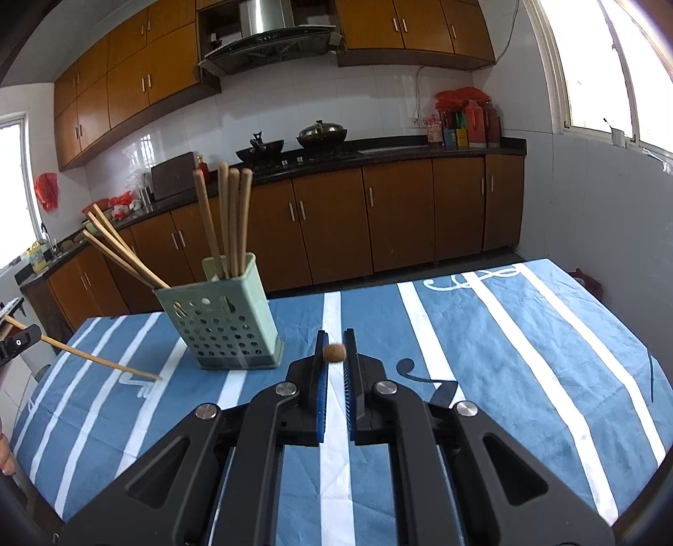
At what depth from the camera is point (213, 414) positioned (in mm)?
64

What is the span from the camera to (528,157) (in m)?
1.272

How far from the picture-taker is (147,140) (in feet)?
5.046

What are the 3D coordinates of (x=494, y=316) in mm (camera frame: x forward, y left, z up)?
(347, -245, -67)

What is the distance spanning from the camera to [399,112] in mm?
1669

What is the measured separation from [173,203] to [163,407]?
1418 mm

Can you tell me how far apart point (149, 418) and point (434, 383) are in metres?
0.380

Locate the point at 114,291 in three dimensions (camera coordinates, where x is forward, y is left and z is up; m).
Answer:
(1.452, 1.716, -0.143)

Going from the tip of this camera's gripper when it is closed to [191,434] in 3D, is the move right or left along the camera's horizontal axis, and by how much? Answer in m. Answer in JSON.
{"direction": "left", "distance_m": 0.042}

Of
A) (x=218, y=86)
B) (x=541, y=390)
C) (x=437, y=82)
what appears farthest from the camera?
(x=437, y=82)

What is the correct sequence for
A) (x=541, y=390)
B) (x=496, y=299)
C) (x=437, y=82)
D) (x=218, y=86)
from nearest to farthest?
(x=541, y=390) < (x=496, y=299) < (x=218, y=86) < (x=437, y=82)

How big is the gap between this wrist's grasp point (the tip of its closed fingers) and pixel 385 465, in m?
0.164

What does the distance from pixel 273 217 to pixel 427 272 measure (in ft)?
3.375

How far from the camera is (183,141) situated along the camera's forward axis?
1604mm

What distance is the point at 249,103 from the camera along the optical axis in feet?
5.081

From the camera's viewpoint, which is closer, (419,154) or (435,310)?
(435,310)

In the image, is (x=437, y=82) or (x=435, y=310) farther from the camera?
(x=437, y=82)

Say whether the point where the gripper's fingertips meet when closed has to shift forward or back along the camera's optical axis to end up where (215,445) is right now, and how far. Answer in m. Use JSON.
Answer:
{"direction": "back", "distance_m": 0.072}

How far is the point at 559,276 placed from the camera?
0.389m

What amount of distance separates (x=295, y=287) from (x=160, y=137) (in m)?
1.691

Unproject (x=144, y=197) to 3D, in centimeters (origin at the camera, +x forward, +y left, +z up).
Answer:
(165.4, 159.5, 62.8)

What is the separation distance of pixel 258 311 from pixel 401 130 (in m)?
1.933

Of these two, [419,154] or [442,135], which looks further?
[442,135]

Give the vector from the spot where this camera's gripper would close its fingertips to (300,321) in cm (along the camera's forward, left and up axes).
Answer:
(28.2, 5.9, -4.2)

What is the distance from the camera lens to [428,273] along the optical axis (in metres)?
1.635

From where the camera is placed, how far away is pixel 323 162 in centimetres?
134.5

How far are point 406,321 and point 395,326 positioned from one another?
0.021 m
